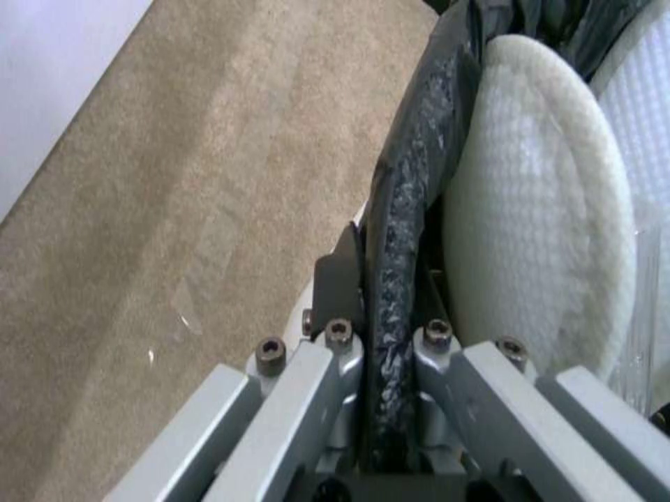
Which has the lower depth value, point 340,190 or point 77,422? Answer: point 77,422
Camera distance of point 371,59? Give it in centimeters. Leave out the unit. Answer: 76.2
Find the distance between point 35,226 and the camera. Give it in centimeters. Leave out the unit. Answer: 40.6
Which is nearest the camera out of point 68,102 and point 491,115? Answer: point 491,115
What's the camera depth reading for point 506,233? Give it in centimeters. Leave out the unit. Answer: 13.6
What is the distance between point 491,115 and point 506,233, measured point to point? Give it in centimeters. Leave out the unit. Answer: 3.6
